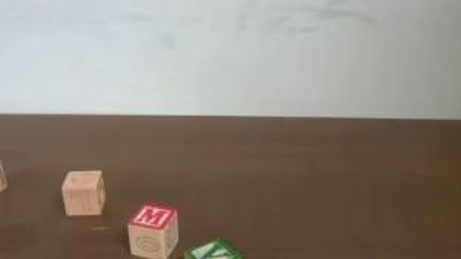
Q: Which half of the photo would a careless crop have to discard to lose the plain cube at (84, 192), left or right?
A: left
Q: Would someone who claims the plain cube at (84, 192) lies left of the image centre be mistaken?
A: no
